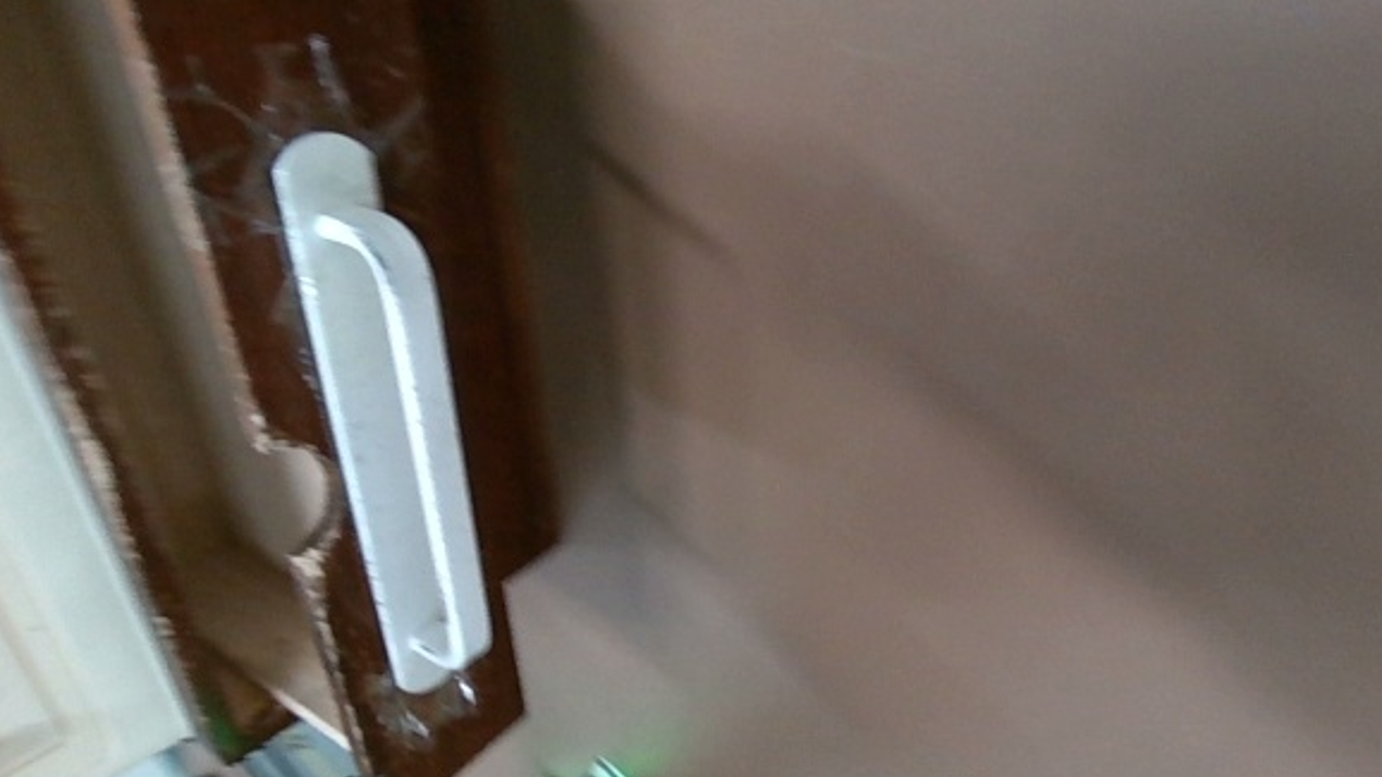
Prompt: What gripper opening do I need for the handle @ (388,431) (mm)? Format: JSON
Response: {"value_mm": 43}

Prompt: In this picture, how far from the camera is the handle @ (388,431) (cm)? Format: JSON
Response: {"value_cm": 31.5}

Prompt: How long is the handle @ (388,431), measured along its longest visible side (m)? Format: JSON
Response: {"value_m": 0.204}

